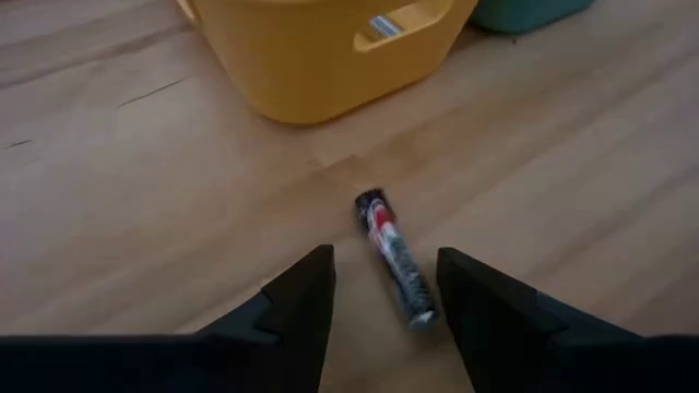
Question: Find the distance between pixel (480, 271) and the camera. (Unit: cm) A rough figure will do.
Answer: 9 cm

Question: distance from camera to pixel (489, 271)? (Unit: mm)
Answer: 86 mm

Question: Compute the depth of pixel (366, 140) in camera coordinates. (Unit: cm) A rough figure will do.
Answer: 13 cm

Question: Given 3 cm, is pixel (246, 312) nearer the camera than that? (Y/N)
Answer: N

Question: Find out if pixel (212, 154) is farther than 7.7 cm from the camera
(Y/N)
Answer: Y

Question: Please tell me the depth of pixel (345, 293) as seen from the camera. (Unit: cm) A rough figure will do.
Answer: 11 cm

